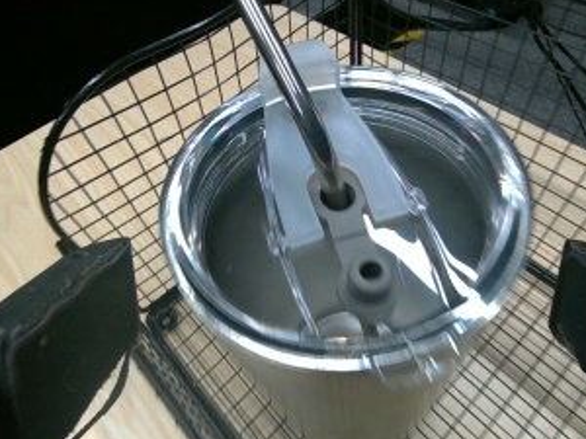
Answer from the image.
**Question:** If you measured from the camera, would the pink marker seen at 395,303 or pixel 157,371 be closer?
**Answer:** No pink marker in this image

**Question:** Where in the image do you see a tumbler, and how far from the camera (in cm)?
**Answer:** 350,281, 9.2 cm

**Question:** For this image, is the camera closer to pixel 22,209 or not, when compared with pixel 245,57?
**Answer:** Yes

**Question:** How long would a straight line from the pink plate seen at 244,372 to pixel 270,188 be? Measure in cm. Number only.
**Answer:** Pink plate not visible

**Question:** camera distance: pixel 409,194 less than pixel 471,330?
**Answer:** No

